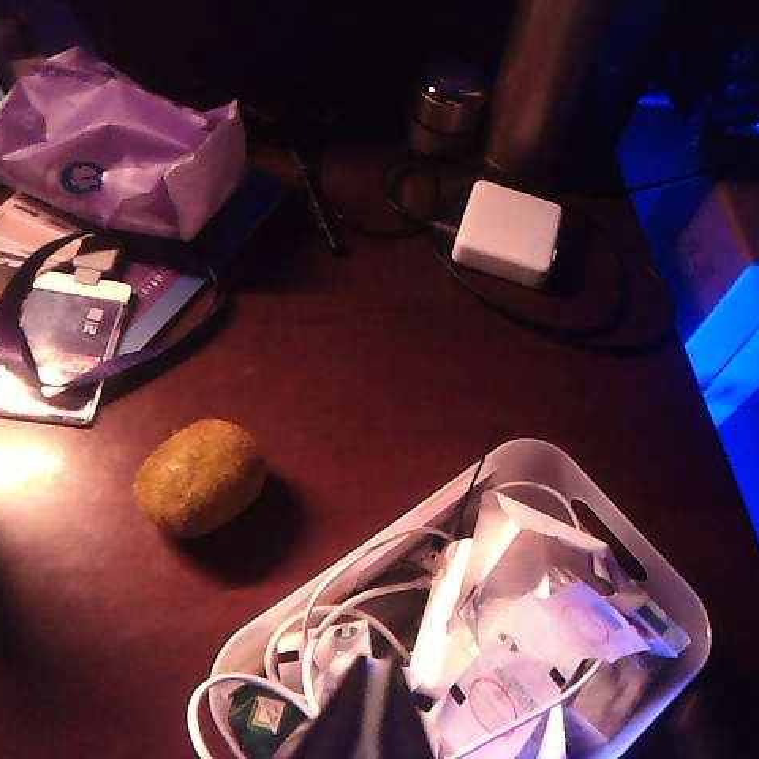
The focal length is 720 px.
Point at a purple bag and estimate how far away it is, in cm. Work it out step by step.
Location: (125, 158)
Edge pixels: (92, 221), (138, 86)
Size in the image = sqrt((138 - 92)^2 + (221 - 86)^2) = 143 px
Physical size ≈ 9.4 cm
Distance = focal length * physical size / size in the image = 720 * 9.4 / 143 = 47.3 cm
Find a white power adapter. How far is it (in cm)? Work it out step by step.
Location: (508, 230)
Edge pixels: (462, 218), (555, 249)
Size in the image = sqrt((555 - 462)^2 + (249 - 218)^2) = 98 px
Physical size ≈ 7.9 cm
Distance = focal length * physical size / size in the image = 720 * 7.9 / 98 = 58.0 cm
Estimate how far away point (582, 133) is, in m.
0.708
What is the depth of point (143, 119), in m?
0.468
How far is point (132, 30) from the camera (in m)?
0.644
